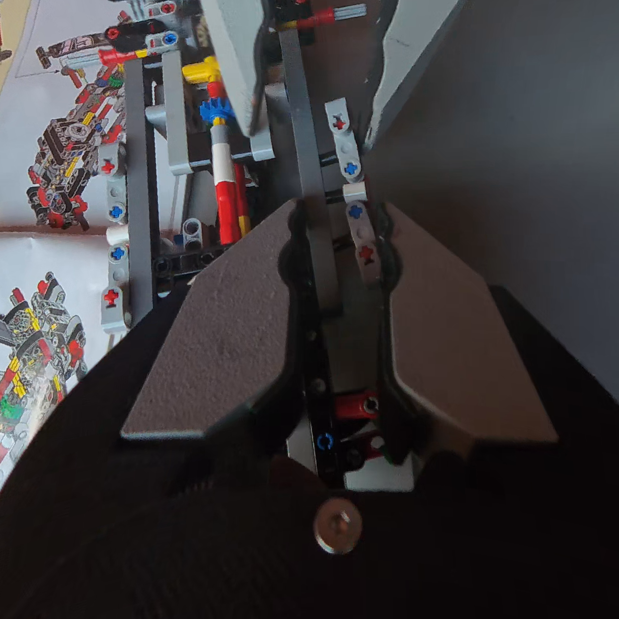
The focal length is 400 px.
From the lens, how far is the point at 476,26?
17.0 centimetres

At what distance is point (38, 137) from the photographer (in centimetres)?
24.6

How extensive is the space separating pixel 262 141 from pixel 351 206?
0.140 feet

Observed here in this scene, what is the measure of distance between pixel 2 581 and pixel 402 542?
0.157ft

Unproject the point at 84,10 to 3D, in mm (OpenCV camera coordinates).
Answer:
(-149, -201, 252)

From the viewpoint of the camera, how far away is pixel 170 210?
8.20 inches

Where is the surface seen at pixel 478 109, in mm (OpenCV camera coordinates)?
(78, -93, 167)

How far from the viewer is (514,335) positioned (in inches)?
3.15

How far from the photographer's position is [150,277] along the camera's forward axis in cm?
14.6

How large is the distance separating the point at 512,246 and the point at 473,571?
13.9cm

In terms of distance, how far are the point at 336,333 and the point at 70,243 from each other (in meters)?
0.133

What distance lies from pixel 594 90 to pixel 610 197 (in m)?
0.049

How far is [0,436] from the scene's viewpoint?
0.210 metres

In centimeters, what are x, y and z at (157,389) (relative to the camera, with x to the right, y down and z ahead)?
(-2.6, 1.3, 7.7)

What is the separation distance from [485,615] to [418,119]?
7.11 inches

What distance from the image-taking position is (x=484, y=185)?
0.538 ft

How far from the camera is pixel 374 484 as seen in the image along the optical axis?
17.1 cm

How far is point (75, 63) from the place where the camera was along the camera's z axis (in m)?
0.246
